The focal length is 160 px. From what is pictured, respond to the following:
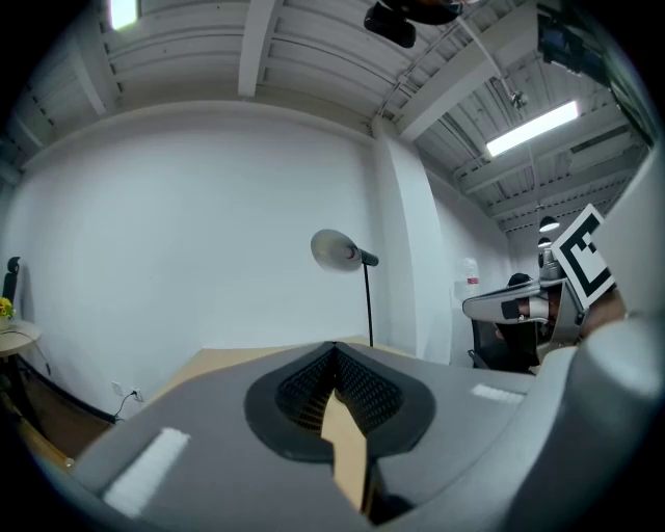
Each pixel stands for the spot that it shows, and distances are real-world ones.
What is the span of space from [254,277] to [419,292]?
43.50 inches

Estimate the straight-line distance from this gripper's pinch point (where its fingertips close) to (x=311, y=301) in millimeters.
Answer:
904

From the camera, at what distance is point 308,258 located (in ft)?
3.329

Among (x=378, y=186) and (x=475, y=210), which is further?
(x=475, y=210)

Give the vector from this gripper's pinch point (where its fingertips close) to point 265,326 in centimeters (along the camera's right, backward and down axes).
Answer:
(-40.9, -73.7, 31.9)

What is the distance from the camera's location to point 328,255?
40.9 cm

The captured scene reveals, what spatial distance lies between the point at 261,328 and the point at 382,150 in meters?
1.817

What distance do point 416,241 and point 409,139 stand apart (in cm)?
127.7

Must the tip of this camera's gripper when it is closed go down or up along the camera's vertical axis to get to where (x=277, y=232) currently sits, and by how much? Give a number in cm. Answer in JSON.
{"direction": "up", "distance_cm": 25.6}

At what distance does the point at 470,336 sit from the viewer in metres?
1.478

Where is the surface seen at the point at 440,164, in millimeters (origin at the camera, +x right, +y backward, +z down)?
(1756, -2030, -1638)

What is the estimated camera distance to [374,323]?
3.787 feet

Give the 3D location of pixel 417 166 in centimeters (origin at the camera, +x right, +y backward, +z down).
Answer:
(87.3, -136.6, -101.5)

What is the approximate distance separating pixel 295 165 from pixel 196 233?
835mm

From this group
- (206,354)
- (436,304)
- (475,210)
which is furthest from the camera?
(475,210)

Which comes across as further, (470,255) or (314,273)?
(470,255)

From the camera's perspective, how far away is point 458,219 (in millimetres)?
2060

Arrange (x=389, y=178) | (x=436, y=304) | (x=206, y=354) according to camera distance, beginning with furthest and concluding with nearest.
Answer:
(x=389, y=178)
(x=436, y=304)
(x=206, y=354)

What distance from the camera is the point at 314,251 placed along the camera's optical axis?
0.422 meters

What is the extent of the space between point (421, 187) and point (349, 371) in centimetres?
167.9

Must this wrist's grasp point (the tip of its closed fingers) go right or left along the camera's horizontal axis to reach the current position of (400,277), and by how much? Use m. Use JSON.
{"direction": "right", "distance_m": 0.508}

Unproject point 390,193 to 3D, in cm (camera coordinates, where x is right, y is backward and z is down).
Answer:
(49.2, -124.8, -60.9)

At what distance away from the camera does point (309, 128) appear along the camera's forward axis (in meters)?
1.170

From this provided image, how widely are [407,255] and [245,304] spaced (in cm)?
112.9

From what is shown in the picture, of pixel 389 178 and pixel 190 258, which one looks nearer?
pixel 190 258

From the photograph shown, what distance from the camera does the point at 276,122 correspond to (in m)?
1.049

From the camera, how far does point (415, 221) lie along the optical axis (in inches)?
45.33
